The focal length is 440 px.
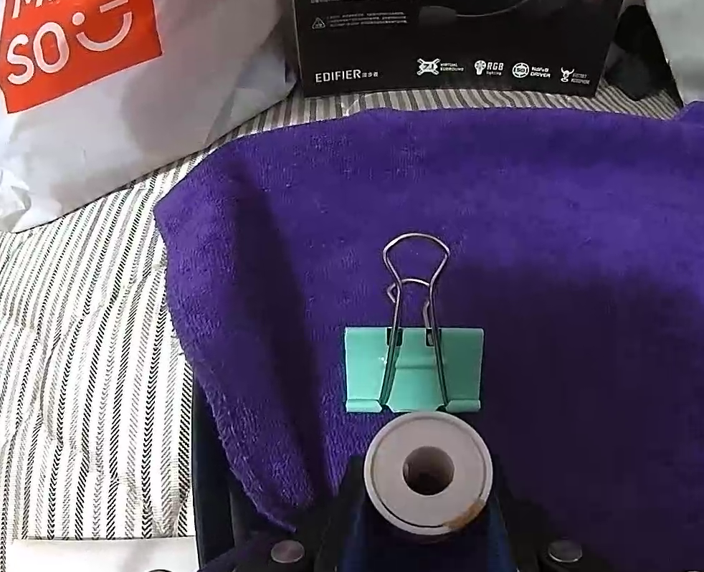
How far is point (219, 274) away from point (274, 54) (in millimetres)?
181

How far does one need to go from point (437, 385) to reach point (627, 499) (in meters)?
0.072

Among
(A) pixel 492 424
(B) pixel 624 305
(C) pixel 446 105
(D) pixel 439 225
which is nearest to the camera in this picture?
(A) pixel 492 424

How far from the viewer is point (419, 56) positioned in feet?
0.831

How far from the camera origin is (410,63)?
258 mm

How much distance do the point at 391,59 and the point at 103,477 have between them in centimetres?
26.9

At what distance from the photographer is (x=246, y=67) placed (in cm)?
23.2

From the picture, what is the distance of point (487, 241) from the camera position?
0.174 metres

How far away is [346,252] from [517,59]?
193 millimetres

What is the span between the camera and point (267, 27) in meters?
0.228

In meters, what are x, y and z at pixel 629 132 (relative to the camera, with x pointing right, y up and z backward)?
(0.137, 0.086, -0.185)

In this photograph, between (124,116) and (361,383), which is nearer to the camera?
(361,383)

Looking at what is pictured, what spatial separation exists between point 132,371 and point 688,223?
269 mm

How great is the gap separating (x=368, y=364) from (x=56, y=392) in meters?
0.140

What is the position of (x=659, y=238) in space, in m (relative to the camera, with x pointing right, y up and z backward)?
(0.143, 0.028, -0.171)

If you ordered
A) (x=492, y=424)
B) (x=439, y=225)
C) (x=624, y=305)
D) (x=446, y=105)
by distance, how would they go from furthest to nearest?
(x=446, y=105) > (x=439, y=225) > (x=624, y=305) > (x=492, y=424)

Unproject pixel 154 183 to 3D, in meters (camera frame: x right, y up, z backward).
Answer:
(-0.117, 0.063, -0.237)

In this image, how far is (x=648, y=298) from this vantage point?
0.150 metres

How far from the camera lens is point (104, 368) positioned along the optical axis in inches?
6.35

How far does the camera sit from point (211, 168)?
0.169m

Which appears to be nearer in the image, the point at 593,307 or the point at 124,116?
the point at 593,307

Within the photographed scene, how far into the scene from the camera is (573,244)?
0.560ft

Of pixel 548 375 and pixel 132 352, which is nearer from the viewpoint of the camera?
pixel 548 375
